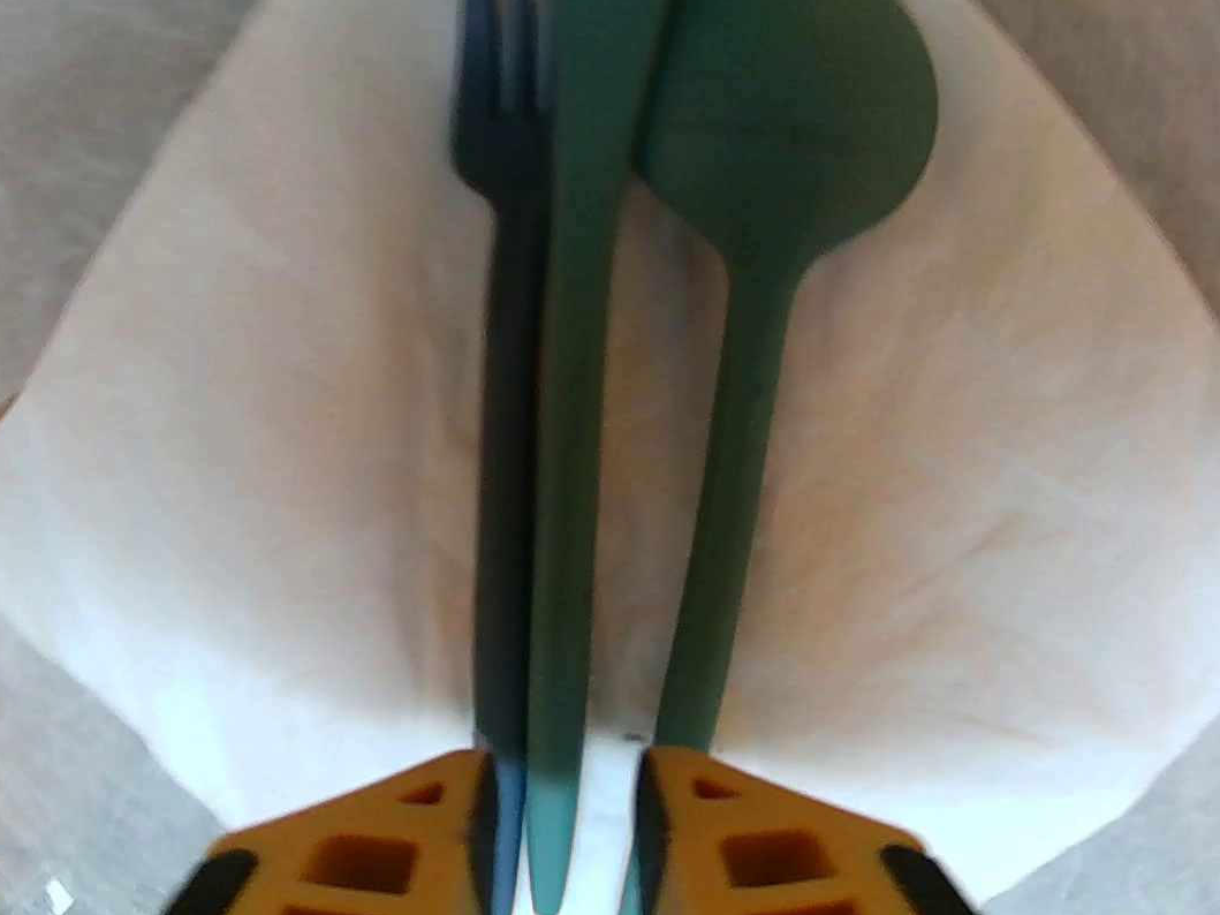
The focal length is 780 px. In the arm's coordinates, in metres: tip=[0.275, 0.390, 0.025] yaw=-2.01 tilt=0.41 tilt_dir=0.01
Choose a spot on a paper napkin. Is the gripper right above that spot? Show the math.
Paper napkin: at (285, 385)
Going straight down, the gripper lands at: (579, 721)
Error right in the picture ~ -0.045 m
Error up in the picture ~ 0.045 m
Picture right, in the arm's axes = (cos(yaw), sin(yaw)) = (cos(-2.01), sin(-2.01)) = (-0.425, -0.905)
Picture up, in the arm's axes = (-sin(yaw), cos(yaw)) = (0.905, -0.425)
Move = error right * picture right + error up * picture up = -0.045 * (-0.425, -0.905) + 0.045 * (0.905, -0.425) = (0.060, 0.022) m
Goal = tip + move = (0.275, 0.390) + (0.060, 0.022) = (0.335, 0.412) m
Distance to move = sqrt(0.060**2 + 0.022**2) = 0.064 m
Lined up (within 0.02 m)? 0.064 >= 0.02, so no
